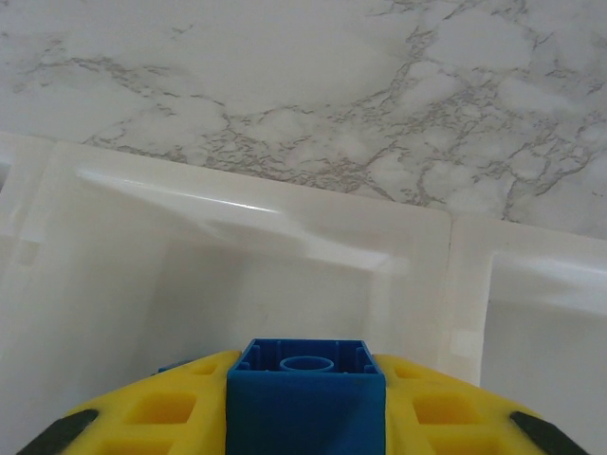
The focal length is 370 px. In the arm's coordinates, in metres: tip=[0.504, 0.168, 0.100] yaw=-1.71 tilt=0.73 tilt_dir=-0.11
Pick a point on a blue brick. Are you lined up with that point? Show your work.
Blue brick: pixel (305, 397)
Where the gripper would land if it went straight down: (305, 374)
Offset right in the image ≈ 0.000 m
Offset up in the image ≈ -0.003 m
Image right, in the arm's axes = (cos(yaw), sin(yaw)) = (cos(-1.71), sin(-1.71)) = (-0.139, -0.990)
Image up, in the arm's axes = (-sin(yaw), cos(yaw)) = (0.990, -0.139)
Move = offset right * image right + offset up * image up = 0.000 * (-0.139, -0.990) + (-0.003) * (0.990, -0.139) = (-0.003, 0.000) m
New position = tip + move = (0.504, 0.168) + (-0.003, 0.000) = (0.501, 0.168) m
Length of the move = sqrt((-0.003)^2 + 0.000^2) = 0.003 m
Lined up (within 0.02 m)? 0.003 < 0.02, so yes
